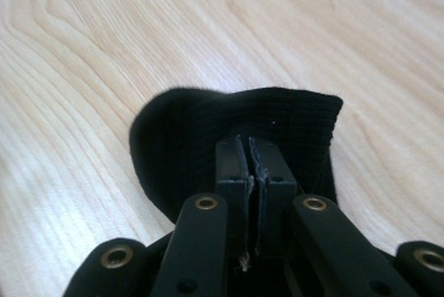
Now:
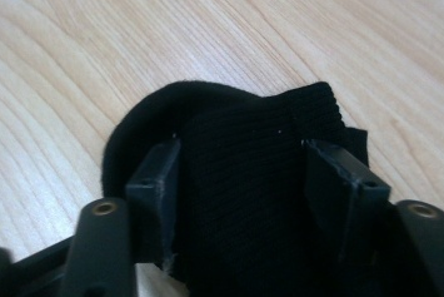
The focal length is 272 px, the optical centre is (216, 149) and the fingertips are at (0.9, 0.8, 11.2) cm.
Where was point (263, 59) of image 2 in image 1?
[252, 67]
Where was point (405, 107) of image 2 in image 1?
[366, 104]
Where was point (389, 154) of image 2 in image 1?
[349, 141]
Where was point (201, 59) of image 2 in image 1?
[204, 68]
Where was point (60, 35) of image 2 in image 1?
[97, 51]
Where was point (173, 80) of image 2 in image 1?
[181, 85]
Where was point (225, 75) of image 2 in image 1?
[222, 80]
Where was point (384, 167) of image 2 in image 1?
[345, 150]
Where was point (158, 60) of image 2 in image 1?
[170, 70]
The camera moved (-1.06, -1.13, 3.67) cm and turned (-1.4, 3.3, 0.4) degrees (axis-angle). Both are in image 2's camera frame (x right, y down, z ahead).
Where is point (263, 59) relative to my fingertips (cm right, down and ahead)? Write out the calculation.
In image 1: (252, 67)
Lens distortion: small
Without the rotation = (252, 67) rotated by (1.4, -3.3, -0.4) degrees = (236, 60)
Parallax in x = 236 - 263 = -27 px
Pixels from centre = 236 - 216 = 20 px
Depth = (focal length * move right - pixels from centre * move ahead) / parallax = (272 * (-1.06) - 20 * 3.67) / (-27) = (-288.32 - 73.4) / (-27) = -361.72 / (-27) = 13.4 cm
Right of the camera = (x - centre x) * depth / focal length = (263 - 216) * 13.4 / 272 = 2.3 cm
Down from the camera = (y - centre y) * depth / focal length = (59 - 149) * 13.4 / 272 = -4.4 cm
From the fingertips = (right, down, depth) - fingertips = (2.3, -4.4, 13.4) - (0.9, 0.8, 11.2) = (1.4, -5.2, 2.2) cm
If I closed now, would that point be between the fingertips? no
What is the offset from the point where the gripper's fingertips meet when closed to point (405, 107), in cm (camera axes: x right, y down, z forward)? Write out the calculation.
In image 1: (366, 104)
Lens distortion: small
Without the rotation = (366, 104) rotated by (1.4, -3.3, -0.4) degrees = (346, 98)
Parallax in x = 346 - 405 = -59 px
Pixels from centre = 346 - 216 = 130 px
Depth = (focal length * move right - pixels from centre * move ahead) / parallax = (272 * (-1.06) - 130 * 3.67) / (-59) = (-288.32 - 477.1) / (-59) = -765.42 / (-59) = 13.0 cm
Right of the camera = (x - centre x) * depth / focal length = (405 - 216) * 13.0 / 272 = 9.0 cm
Down from the camera = (y - centre y) * depth / focal length = (107 - 149) * 13.0 / 272 = -2.0 cm
From the fingertips = (right, down, depth) - fingertips = (9.0, -2.0, 13.0) - (0.9, 0.8, 11.2) = (8.1, -2.8, 1.8) cm
If I closed now, would that point be between the fingertips? no
